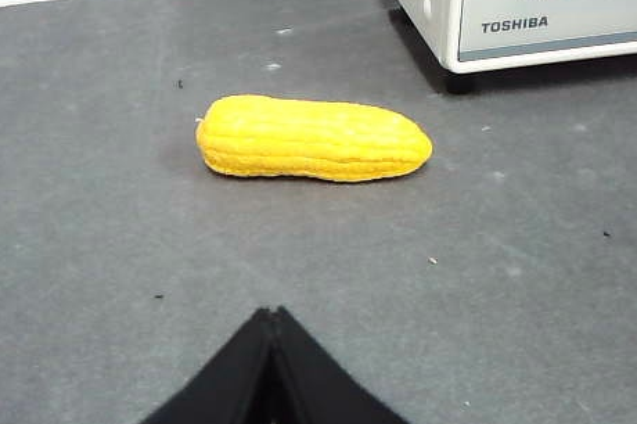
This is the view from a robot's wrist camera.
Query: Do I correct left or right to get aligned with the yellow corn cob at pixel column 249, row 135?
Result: Left.
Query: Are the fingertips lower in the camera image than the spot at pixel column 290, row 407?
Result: No.
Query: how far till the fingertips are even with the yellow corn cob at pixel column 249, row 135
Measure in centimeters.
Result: Roughly 24.3 cm.
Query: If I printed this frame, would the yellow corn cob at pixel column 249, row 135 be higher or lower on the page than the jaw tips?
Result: Higher.
